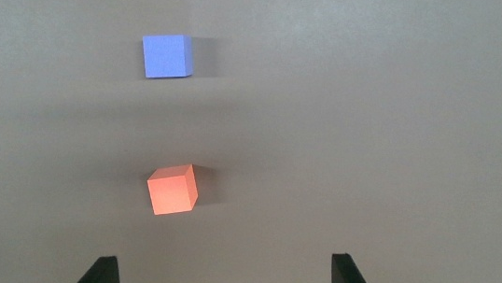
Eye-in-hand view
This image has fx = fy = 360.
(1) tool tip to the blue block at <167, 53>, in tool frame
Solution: 10.4 cm to the left, 12.7 cm up and 37.7 cm forward from the fingertips.
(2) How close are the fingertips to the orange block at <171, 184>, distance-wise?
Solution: 42.2 cm, roughly.
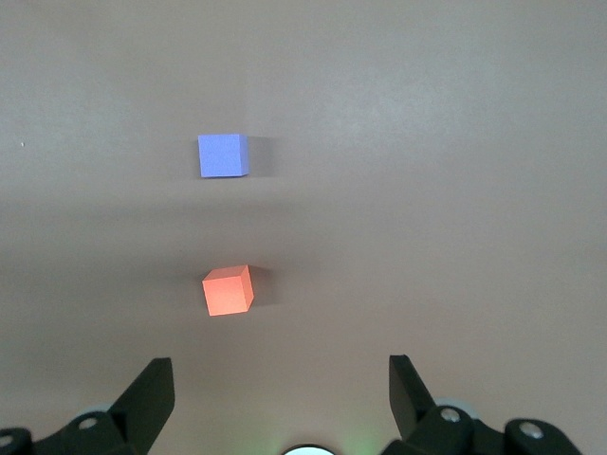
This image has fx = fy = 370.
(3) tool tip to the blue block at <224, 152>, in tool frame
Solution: 10.2 cm to the left, 12.7 cm up and 37.9 cm forward from the fingertips.
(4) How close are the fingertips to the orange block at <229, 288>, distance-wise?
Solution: 42.4 cm, roughly.
